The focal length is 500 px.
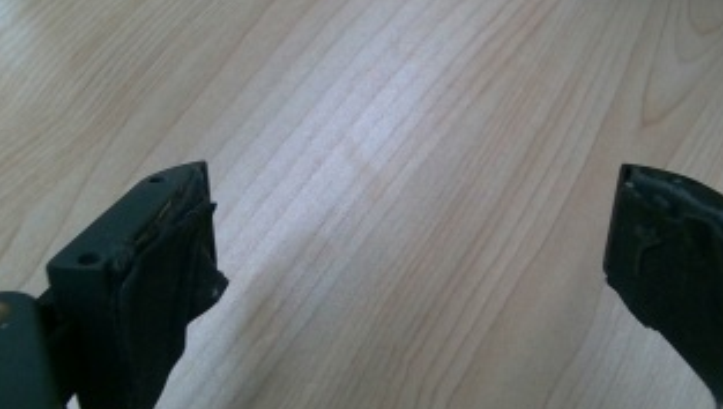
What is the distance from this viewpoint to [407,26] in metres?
0.17

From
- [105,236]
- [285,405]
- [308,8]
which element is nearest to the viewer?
[105,236]

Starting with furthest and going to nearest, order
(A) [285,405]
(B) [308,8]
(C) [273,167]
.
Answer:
(B) [308,8], (C) [273,167], (A) [285,405]

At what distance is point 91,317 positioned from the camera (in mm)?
66

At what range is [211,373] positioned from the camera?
12.5 centimetres

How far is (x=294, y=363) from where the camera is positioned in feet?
0.42

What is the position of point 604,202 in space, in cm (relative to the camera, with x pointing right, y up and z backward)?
(7.3, 0.1, -15.0)

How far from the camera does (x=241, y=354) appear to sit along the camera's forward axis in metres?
0.13

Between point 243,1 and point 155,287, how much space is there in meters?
0.12

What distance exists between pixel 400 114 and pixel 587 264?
0.07 metres

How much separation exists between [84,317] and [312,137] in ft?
0.30

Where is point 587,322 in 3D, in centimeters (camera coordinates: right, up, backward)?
(6.1, -3.2, -13.7)

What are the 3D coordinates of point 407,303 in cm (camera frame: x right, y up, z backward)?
(1.2, -2.6, -13.5)

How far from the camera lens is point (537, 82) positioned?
0.535 ft

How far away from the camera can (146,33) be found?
6.20 inches

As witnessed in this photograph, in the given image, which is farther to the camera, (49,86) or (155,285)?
(49,86)

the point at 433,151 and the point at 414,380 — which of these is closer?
the point at 414,380

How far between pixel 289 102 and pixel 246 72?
18 mm

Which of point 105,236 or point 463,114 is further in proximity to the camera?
point 463,114

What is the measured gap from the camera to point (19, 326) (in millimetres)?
61

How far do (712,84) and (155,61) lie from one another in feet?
0.61

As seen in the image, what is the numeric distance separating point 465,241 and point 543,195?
29 millimetres

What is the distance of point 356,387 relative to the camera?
12.7 cm
